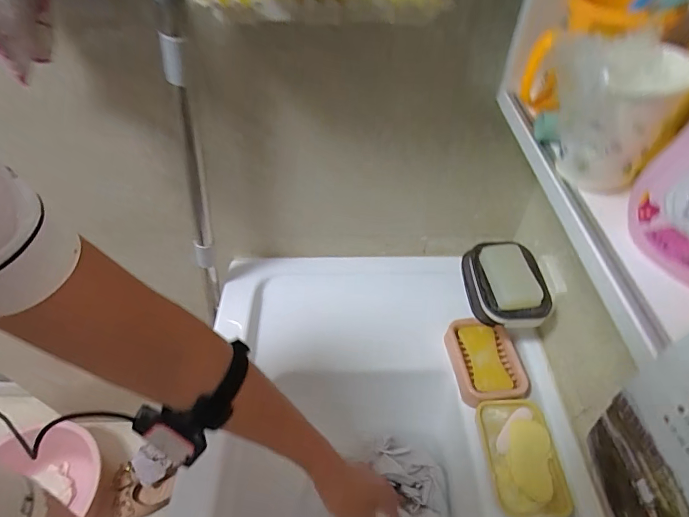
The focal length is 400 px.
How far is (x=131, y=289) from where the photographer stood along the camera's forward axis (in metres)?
0.310

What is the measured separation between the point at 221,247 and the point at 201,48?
0.337 meters

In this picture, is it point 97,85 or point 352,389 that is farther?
point 352,389

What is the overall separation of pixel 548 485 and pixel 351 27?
533 mm

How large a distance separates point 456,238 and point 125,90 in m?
0.512

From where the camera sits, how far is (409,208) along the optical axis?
1.973ft

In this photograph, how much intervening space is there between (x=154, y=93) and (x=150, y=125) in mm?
44

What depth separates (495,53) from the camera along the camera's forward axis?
1.449ft

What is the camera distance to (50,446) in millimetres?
1104

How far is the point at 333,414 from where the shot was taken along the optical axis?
59.4 centimetres

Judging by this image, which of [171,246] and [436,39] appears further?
[171,246]

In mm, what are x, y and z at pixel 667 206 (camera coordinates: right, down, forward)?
(190, -30, 233)

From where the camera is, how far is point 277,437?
0.408 m

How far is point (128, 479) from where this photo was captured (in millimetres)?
1118

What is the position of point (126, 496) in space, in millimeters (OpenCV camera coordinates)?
(-600, 656, 1093)

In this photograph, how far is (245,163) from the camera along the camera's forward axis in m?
0.560

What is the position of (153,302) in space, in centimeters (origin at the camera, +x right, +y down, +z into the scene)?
(-15.5, 3.6, 32.4)

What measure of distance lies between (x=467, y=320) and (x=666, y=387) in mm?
444

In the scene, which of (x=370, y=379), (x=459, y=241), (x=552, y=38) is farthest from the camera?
(x=459, y=241)

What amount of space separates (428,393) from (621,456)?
399 millimetres

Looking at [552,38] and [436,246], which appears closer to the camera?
[552,38]

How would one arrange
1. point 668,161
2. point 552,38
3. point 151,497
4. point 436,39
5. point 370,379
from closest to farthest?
point 668,161, point 552,38, point 436,39, point 370,379, point 151,497

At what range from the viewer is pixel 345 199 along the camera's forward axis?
589mm
